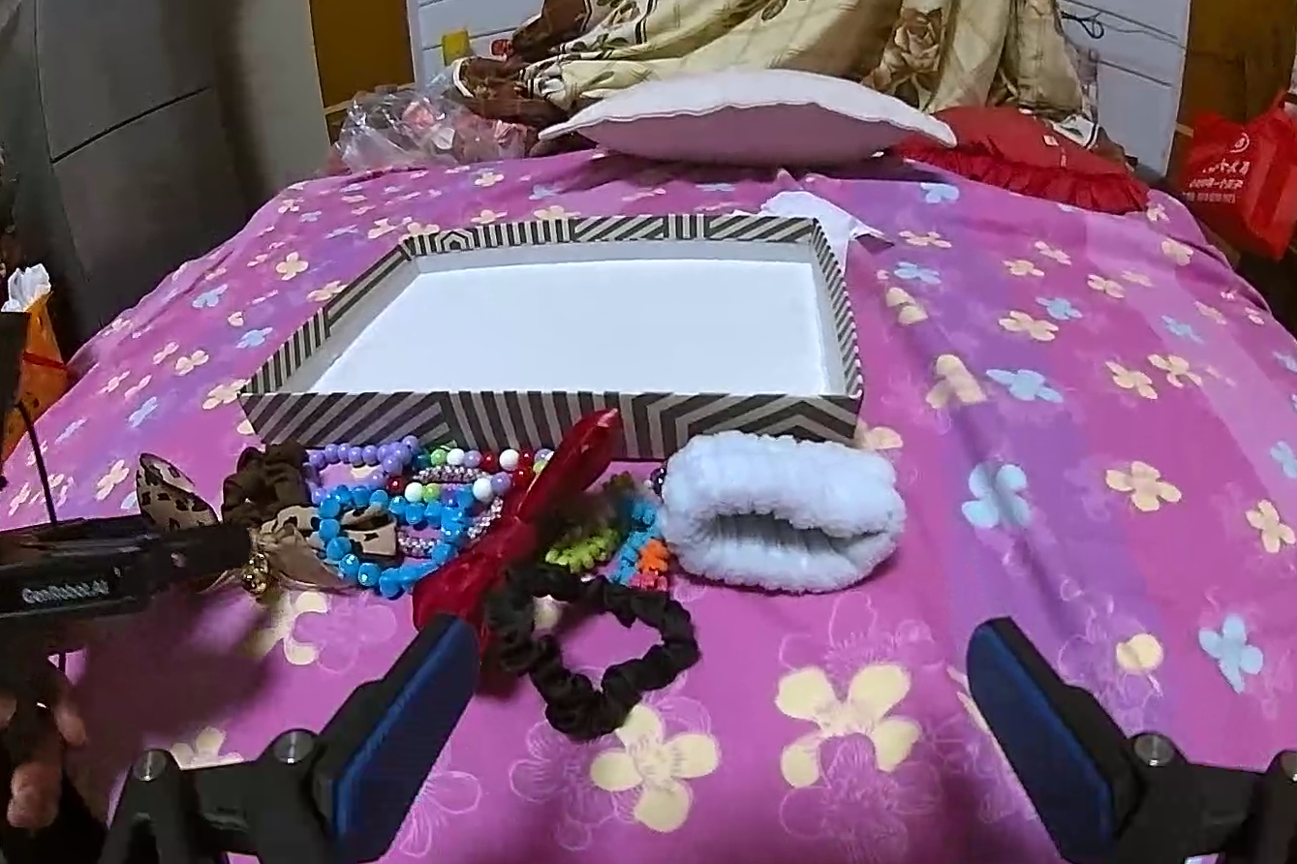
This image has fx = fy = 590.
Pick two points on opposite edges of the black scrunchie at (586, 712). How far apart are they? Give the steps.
Real span ≈ 5.4 cm
Edges: (530, 563), (642, 696)
Span in the image = √((642 − 530)² + (696 − 563)²) = 174 px
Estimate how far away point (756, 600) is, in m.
0.205
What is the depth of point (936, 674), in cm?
17.7
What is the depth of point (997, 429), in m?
0.248
